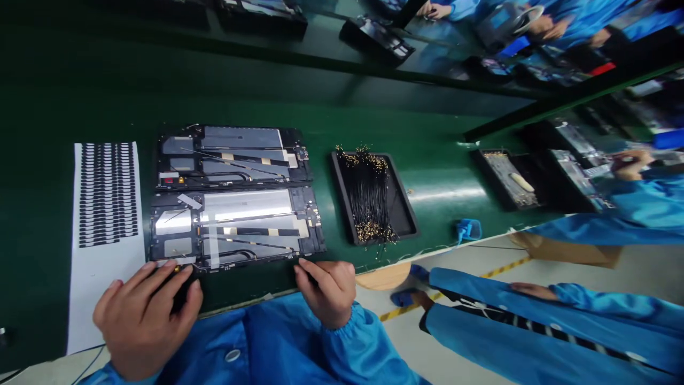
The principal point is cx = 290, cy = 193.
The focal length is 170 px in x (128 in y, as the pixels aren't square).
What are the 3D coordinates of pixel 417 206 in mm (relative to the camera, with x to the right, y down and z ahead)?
(289, 39, 383)

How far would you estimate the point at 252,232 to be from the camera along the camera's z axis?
25.7 centimetres

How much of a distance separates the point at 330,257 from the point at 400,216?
0.189 m

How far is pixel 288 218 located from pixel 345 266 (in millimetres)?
124

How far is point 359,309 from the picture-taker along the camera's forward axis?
275mm

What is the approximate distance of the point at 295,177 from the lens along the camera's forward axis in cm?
30.0

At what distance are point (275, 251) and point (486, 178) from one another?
0.673 m

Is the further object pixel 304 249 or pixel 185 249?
pixel 304 249

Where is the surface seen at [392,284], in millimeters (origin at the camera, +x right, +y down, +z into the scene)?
(384, 454, 635)

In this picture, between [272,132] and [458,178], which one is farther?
[458,178]

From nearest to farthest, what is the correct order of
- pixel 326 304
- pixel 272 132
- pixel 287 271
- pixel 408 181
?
pixel 326 304, pixel 287 271, pixel 272 132, pixel 408 181

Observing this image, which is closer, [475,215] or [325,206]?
[325,206]

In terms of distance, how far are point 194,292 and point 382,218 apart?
340 mm

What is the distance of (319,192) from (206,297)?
0.279 metres

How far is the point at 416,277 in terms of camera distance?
1183 mm

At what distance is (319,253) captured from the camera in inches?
10.65

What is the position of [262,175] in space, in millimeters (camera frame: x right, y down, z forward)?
(-49, -42, 287)

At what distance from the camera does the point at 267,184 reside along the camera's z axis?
28.4cm

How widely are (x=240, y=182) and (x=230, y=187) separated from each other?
1.9 centimetres

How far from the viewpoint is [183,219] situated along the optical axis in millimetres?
236

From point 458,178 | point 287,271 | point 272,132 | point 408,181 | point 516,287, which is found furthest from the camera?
point 516,287

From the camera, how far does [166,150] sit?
257 mm

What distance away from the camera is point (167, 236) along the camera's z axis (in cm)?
22.6
